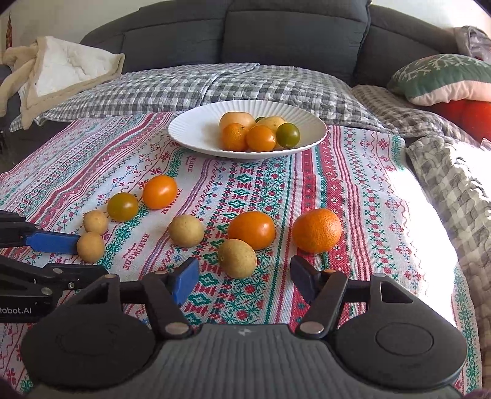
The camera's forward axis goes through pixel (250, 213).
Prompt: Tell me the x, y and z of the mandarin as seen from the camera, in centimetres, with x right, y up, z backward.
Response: (5.3, -1.6, -15.8)

